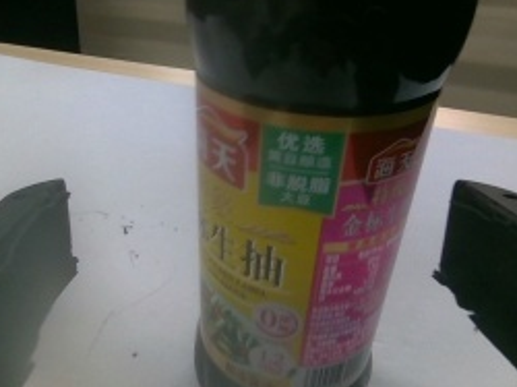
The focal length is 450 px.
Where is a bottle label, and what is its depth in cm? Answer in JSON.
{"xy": [307, 176], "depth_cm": 10.2}
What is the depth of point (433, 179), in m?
0.326
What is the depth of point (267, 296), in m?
0.122
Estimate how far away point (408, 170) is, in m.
0.108
